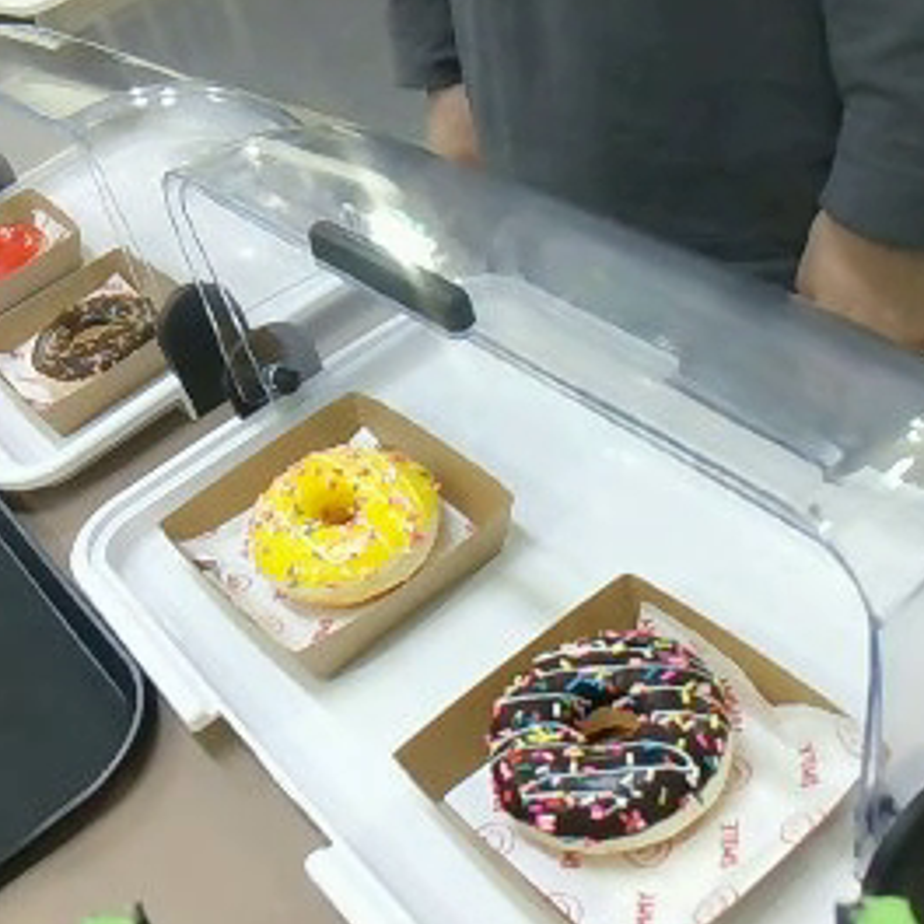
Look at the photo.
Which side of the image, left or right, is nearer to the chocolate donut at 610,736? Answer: right
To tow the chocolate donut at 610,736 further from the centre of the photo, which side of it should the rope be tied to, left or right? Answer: right
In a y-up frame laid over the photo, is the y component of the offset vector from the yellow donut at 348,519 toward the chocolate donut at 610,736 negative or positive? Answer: negative
